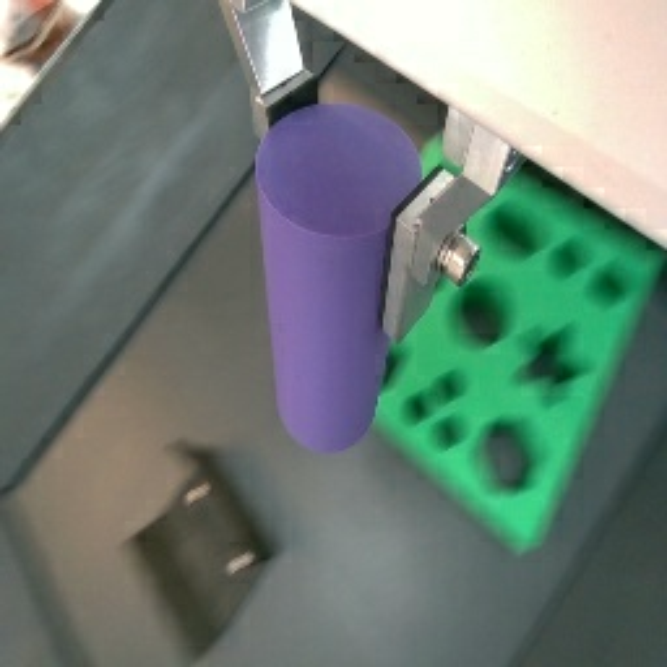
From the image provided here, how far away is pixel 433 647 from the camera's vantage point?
1.241 ft

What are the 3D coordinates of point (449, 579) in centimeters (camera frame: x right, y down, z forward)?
(11.9, 17.8, 38.8)

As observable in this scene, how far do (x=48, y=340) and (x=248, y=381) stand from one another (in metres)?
0.25

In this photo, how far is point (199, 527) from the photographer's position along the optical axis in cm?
44.3

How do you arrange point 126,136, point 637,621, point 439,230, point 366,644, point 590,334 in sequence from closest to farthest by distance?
point 439,230 → point 637,621 → point 590,334 → point 366,644 → point 126,136

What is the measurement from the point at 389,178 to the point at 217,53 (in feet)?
1.56

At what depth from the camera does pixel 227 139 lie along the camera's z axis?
0.52 m

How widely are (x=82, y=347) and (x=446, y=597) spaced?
471 millimetres

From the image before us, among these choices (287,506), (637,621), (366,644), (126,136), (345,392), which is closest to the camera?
(345,392)

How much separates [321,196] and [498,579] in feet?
1.22

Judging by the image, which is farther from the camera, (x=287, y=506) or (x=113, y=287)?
(x=113, y=287)

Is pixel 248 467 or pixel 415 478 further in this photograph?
pixel 248 467

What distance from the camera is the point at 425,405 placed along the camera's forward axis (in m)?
0.39

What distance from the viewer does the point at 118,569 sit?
0.46 meters

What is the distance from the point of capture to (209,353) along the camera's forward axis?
1.628ft

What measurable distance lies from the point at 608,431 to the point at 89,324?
0.58m

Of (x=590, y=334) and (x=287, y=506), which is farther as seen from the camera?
(x=287, y=506)

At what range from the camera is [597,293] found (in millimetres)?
379

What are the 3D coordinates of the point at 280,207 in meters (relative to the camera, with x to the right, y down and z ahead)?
(-0.013, -0.026, 0.112)

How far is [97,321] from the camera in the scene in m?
0.51

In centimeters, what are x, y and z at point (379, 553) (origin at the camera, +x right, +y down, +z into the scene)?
(5.3, 16.6, 40.7)

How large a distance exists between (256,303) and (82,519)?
28.5cm

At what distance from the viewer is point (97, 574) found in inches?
18.25
